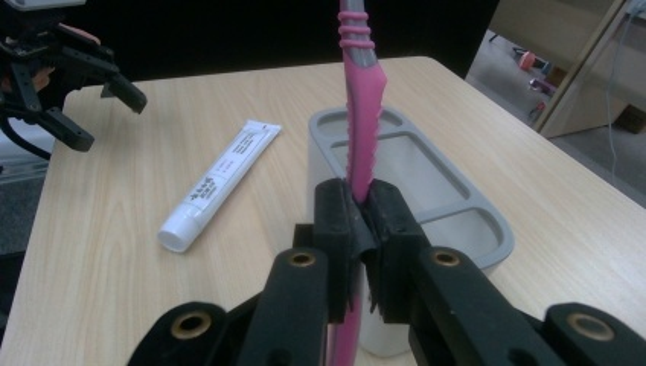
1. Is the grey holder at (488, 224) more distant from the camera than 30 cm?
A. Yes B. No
B
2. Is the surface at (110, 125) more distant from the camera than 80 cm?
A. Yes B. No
B
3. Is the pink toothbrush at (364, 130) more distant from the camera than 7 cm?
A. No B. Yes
B
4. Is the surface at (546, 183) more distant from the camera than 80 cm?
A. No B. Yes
A
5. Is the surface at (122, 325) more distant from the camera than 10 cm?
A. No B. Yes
B
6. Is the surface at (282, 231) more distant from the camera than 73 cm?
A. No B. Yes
A
